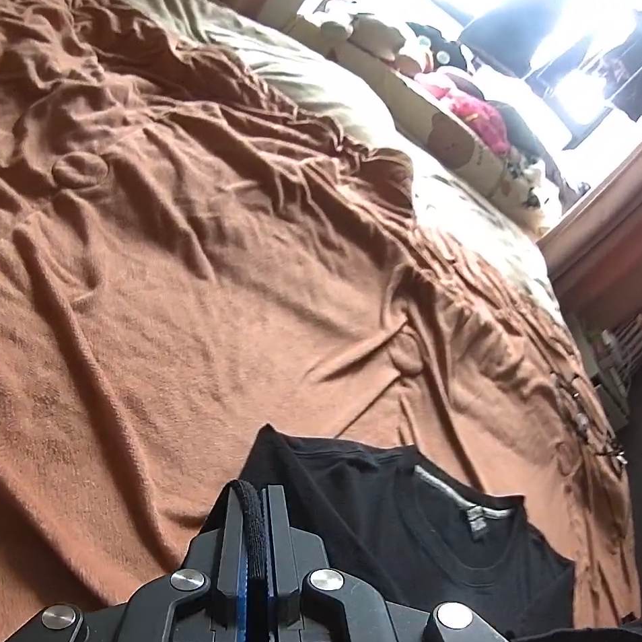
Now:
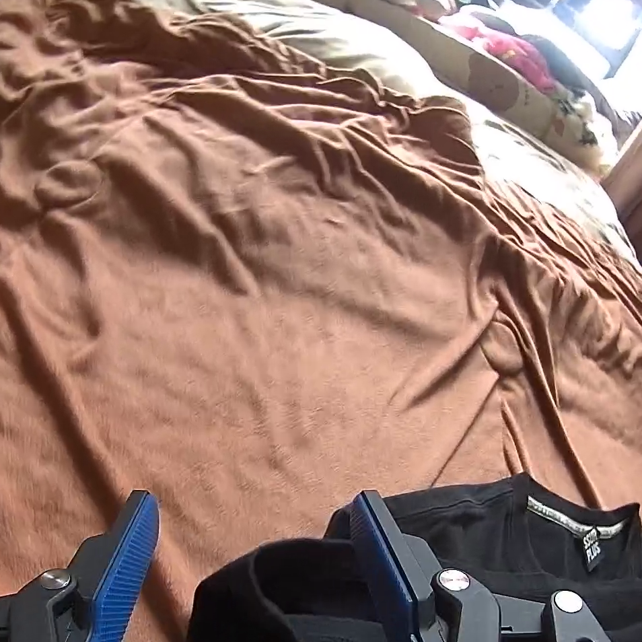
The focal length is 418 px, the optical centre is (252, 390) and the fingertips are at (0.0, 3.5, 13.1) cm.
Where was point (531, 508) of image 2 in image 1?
[419, 474]
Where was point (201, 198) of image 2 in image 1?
[182, 203]
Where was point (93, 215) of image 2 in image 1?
[97, 199]
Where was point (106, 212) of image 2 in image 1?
[108, 199]
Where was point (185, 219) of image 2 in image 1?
[168, 216]
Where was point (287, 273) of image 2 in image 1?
[239, 270]
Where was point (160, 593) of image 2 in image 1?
[126, 470]
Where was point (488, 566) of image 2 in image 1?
[380, 507]
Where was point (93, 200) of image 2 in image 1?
[99, 188]
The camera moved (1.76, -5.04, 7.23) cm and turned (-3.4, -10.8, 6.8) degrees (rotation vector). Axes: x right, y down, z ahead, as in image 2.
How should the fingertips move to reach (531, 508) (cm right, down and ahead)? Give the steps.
Same point in image 1: (419, 474)
Lens distortion: too large to triangulate
Depth by eye ≈ 23.5 cm
Right of the camera ≈ 19.6 cm
Down from the camera ≈ 8.3 cm
Offset = (right, down, depth) - fingertips = (19.6, 8.3, 23.5) - (0.0, 3.5, 13.1) = (19.6, 4.8, 10.4) cm
Would the fingertips close on that exact spot? no
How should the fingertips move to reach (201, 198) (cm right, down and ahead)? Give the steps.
Same point in image 1: (182, 203)
Lens distortion: too large to triangulate
Depth by eye ≈ 28.4 cm
Right of the camera ≈ -3.7 cm
Down from the camera ≈ -14.2 cm
Offset = (right, down, depth) - fingertips = (-3.7, -14.2, 28.4) - (0.0, 3.5, 13.1) = (-3.7, -17.7, 15.3) cm
Would the fingertips close on that exact spot? no
